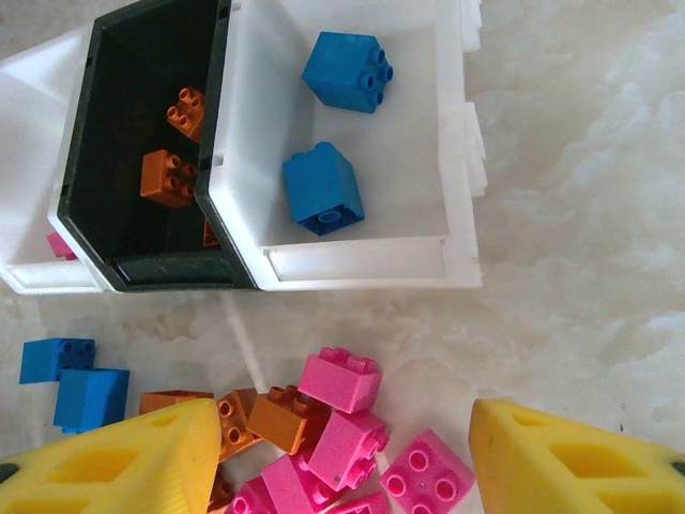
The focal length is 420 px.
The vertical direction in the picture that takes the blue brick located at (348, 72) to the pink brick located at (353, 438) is down.
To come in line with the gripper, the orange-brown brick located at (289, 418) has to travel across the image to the right.
